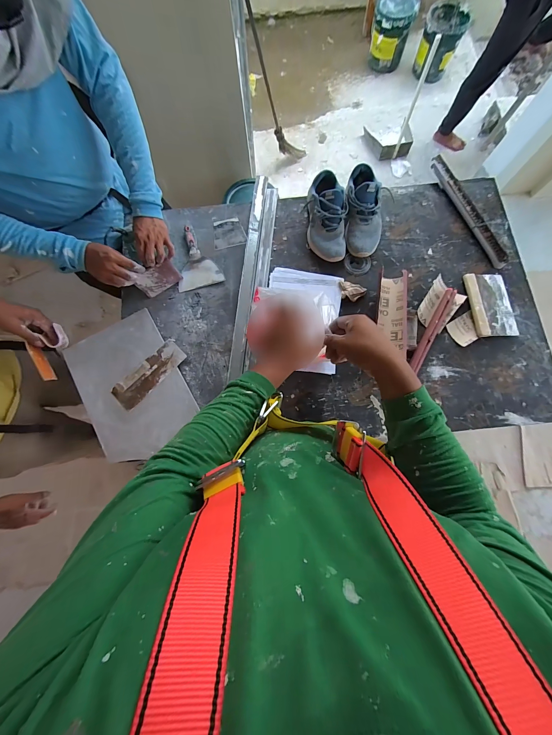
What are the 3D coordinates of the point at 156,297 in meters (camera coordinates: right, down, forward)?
(-0.358, -0.212, 0.808)

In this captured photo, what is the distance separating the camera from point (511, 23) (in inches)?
54.39

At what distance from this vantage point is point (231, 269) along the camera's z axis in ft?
2.693

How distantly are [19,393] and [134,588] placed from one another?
30.87 inches

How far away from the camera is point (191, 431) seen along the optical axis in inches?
15.15

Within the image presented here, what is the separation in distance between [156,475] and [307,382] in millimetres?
501

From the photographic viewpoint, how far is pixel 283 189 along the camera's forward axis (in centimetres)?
200.4

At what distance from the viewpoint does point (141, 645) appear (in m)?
0.161

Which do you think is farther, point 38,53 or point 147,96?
point 147,96

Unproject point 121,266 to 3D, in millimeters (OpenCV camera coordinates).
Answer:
(-368, -242, 641)

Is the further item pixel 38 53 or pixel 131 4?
pixel 131 4

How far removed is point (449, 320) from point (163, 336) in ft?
2.703

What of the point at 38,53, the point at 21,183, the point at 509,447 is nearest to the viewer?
the point at 38,53

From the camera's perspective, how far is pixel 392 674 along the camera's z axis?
0.154 m

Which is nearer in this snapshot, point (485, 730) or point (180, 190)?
point (485, 730)

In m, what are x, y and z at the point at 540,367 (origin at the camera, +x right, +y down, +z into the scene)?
(0.722, -0.001, 0.734)

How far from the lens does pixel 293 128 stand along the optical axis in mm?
2063

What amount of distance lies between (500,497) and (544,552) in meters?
0.294

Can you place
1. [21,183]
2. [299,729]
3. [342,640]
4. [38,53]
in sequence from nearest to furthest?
[299,729] < [342,640] < [38,53] < [21,183]

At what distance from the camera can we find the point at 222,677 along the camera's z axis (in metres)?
0.153

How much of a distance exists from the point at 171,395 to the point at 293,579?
627 mm

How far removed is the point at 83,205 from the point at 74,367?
42.3cm

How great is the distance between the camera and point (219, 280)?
0.814m
